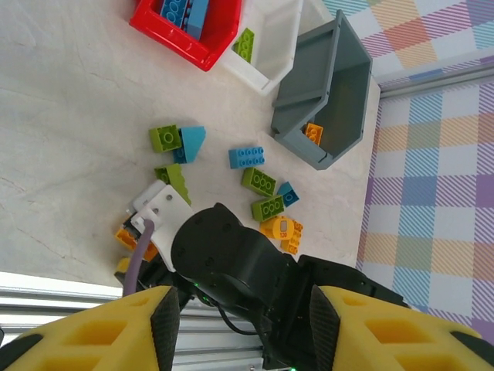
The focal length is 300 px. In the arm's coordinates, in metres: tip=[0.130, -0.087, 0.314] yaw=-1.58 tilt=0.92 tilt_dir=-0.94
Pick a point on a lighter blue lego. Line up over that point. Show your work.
Lighter blue lego: at (193, 137)
Going straight down, the gripper lands at: (24, 230)
Gap right in the picture ~ 0.181 m
Gap up in the picture ~ 0.115 m
Picture right, in the arm's axes = (cos(yaw), sin(yaw)) = (cos(-1.58), sin(-1.58)) = (-0.009, -1.000)
Picture up, in the arm's axes = (-sin(yaw), cos(yaw)) = (1.000, -0.009)
Move = gap right * picture right + gap up * picture up = 0.181 * (-0.009, -1.000) + 0.115 * (1.000, -0.009) = (0.113, -0.182) m
Target = tip + move = (0.130, -0.087) + (0.113, -0.182) = (0.243, -0.269) m
Distance to move = sqrt(0.113**2 + (-0.182)**2) = 0.214 m
Lined up to begin with (within 0.02 m)? 0.214 >= 0.02, so no
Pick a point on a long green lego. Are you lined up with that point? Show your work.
Long green lego: at (256, 181)
Going straight down, the gripper lands at: (24, 230)
Gap right in the picture ~ 0.323 m
Gap up in the picture ~ 0.060 m
Picture right, in the arm's axes = (cos(yaw), sin(yaw)) = (cos(-1.58), sin(-1.58)) = (-0.009, -1.000)
Picture up, in the arm's axes = (-sin(yaw), cos(yaw)) = (1.000, -0.009)
Move = gap right * picture right + gap up * picture up = 0.323 * (-0.009, -1.000) + 0.060 * (1.000, -0.009) = (0.057, -0.324) m
Target = tip + move = (0.130, -0.087) + (0.057, -0.324) = (0.187, -0.411) m
Distance to move = sqrt(0.057**2 + (-0.324)**2) = 0.329 m
Lined up (within 0.02 m)? 0.329 >= 0.02, so no
